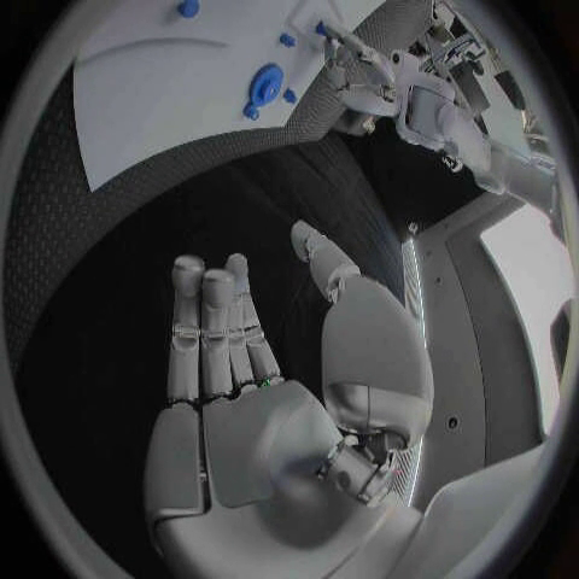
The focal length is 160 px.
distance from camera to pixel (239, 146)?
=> 0.274 m
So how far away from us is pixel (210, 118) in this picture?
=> 0.159 m
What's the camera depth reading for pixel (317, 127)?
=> 0.492 m
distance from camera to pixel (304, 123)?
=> 0.394 m
